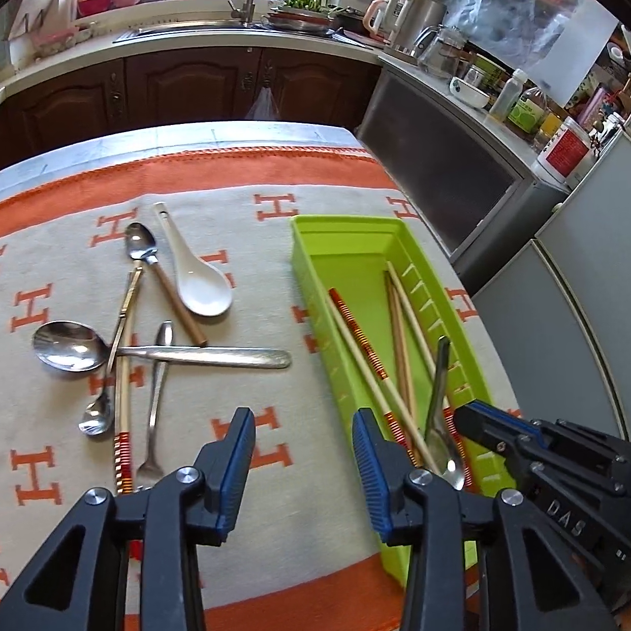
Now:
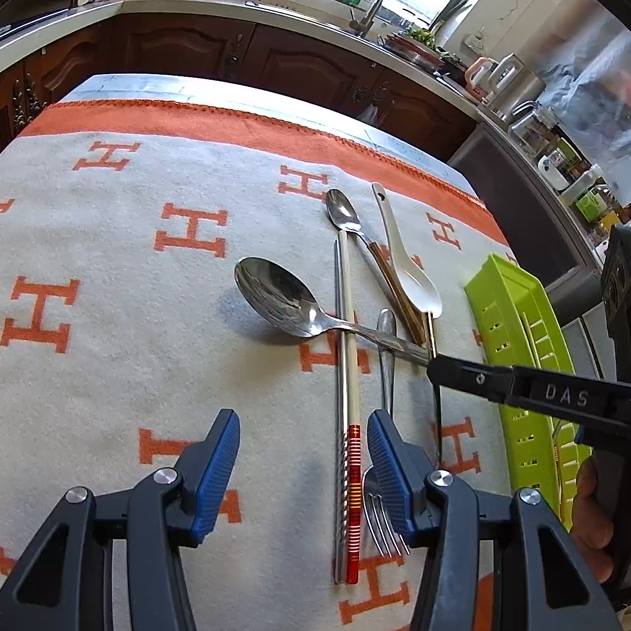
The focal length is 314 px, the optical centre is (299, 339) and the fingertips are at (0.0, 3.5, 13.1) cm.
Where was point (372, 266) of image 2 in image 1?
[162, 283]
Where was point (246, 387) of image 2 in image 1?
[57, 414]
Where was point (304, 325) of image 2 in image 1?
[84, 362]
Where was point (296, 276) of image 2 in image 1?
[82, 323]
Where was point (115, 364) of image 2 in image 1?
out of view
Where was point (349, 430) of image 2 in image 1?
[120, 436]
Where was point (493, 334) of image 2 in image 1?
[312, 305]
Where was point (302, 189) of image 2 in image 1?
[111, 233]
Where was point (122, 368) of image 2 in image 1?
[0, 416]
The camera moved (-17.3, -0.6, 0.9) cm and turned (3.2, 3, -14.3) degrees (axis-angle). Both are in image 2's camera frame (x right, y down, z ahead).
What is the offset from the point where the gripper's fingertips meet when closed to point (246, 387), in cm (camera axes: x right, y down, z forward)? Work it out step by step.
In image 1: (57, 414)
Lens distortion: too large to triangulate
Estimated depth ≈ 15.6 cm
Right of the camera = (x - centre x) · depth / focal length = (246 - 299) · 15.6 / 314 = -2.6 cm
Down from the camera = (y - centre y) · depth / focal length = (387 - 339) · 15.6 / 314 = 2.4 cm
From the fingertips = (right, down, depth) - fingertips = (-2.6, 2.4, 15.6) - (0.0, 3.5, 13.1) = (-2.6, -1.1, 2.5) cm
Would closing now pinch that exact spot? no
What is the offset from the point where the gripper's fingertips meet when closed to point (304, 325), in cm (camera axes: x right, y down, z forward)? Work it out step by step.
In image 1: (84, 362)
Lens distortion: too large to triangulate
Estimated depth ≈ 17.2 cm
Right of the camera = (x - centre x) · depth / focal length = (304 - 299) · 17.2 / 314 = 0.3 cm
Down from the camera = (y - centre y) · depth / focal length = (325 - 339) · 17.2 / 314 = -0.8 cm
From the fingertips = (right, down, depth) - fingertips = (0.3, -0.8, 17.2) - (0.0, 3.5, 13.1) = (0.3, -4.3, 4.1) cm
Would closing now pinch that exact spot? no
